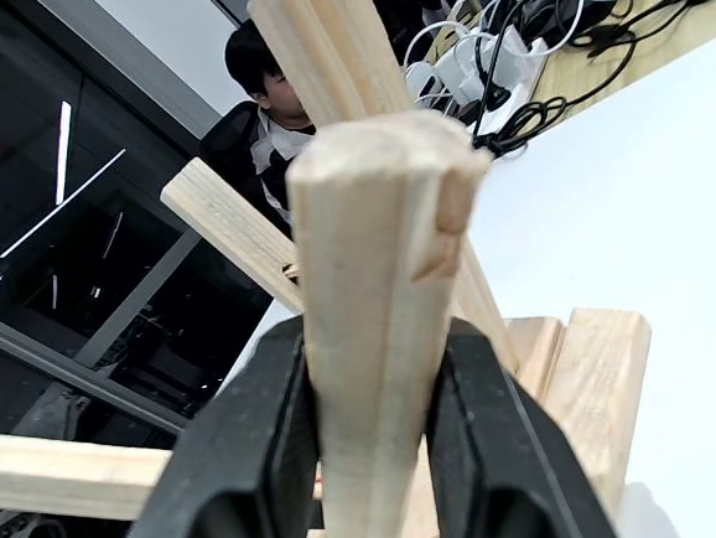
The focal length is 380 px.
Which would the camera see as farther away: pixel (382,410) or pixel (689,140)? Pixel (689,140)
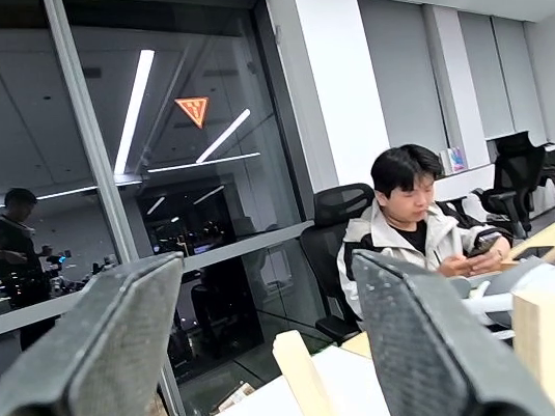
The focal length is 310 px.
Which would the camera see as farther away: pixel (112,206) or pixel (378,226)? Pixel (112,206)
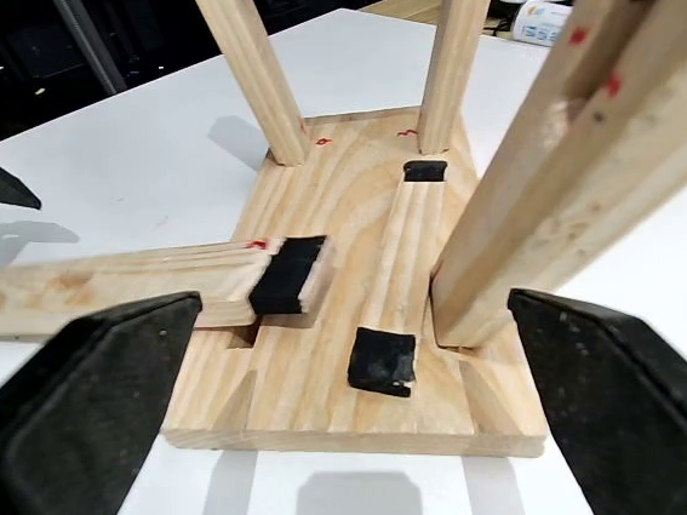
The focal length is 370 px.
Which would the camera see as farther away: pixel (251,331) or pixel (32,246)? Pixel (32,246)
